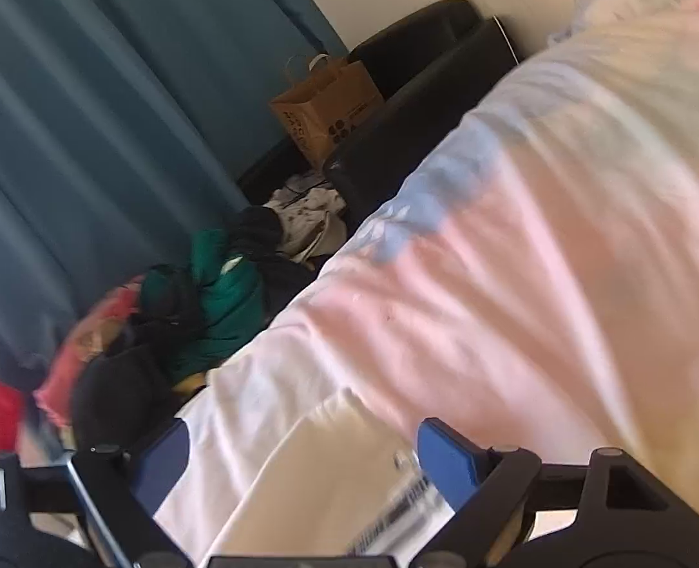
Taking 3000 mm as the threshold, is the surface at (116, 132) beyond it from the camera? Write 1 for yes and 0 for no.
0
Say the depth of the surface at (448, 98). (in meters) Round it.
About 0.98 m.
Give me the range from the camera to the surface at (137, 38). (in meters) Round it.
About 1.25 m.
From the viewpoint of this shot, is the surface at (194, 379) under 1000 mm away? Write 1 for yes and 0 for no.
1
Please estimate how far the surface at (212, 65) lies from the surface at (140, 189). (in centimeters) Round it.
About 47 cm.
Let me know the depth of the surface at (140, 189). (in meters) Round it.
About 1.30 m.
